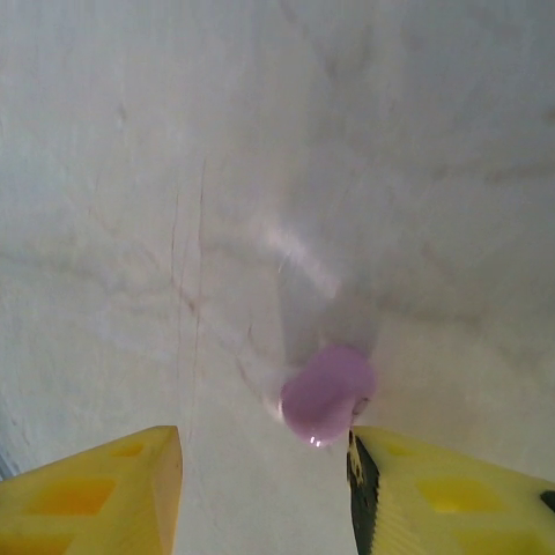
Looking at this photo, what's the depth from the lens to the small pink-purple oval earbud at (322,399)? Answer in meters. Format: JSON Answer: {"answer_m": 0.101}
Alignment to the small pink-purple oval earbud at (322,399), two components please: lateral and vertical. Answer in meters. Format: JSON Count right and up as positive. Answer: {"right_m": 0.013, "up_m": 0.004}
